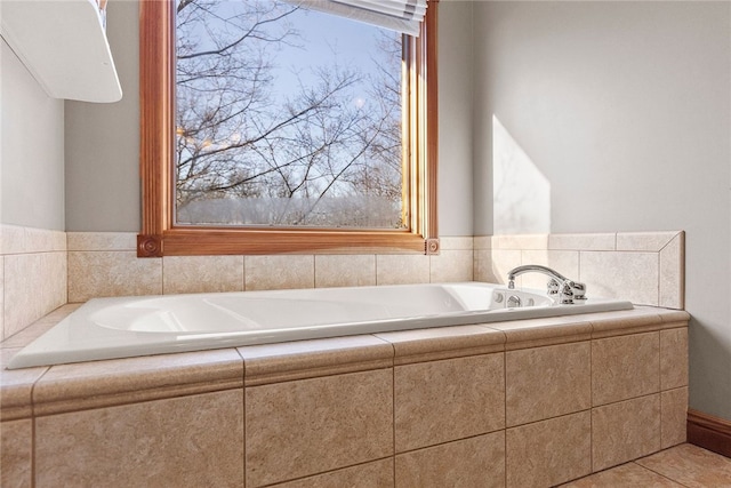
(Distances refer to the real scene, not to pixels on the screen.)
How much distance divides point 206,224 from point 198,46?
0.84m

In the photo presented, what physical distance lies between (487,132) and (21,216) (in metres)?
2.21

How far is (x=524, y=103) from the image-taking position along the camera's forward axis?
91.9 inches

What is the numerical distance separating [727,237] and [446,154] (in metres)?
1.42

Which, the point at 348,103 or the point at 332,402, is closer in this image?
the point at 332,402

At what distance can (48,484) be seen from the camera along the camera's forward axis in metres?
0.81

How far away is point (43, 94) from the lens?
5.23 feet

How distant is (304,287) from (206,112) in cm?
95

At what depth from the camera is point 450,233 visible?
8.63 ft

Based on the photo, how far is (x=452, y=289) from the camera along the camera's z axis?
2330 millimetres

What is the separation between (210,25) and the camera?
2.14 metres

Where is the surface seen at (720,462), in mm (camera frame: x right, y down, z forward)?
(1177, 724, 1496)

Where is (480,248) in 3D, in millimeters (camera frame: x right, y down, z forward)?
(673, 27, 2645)

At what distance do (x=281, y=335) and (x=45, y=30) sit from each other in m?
1.01

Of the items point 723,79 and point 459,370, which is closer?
point 459,370

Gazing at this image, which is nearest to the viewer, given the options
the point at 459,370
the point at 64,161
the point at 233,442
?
the point at 233,442

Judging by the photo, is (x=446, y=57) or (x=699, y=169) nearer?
(x=699, y=169)

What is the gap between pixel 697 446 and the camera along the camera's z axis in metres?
1.61

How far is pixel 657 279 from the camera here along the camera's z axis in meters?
1.75

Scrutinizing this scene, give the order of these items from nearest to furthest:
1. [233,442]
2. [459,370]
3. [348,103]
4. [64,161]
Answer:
1. [233,442]
2. [459,370]
3. [64,161]
4. [348,103]

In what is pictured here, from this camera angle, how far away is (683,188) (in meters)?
1.65

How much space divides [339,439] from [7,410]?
0.64m

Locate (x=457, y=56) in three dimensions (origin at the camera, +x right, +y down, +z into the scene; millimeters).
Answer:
(541, -1103, 2654)
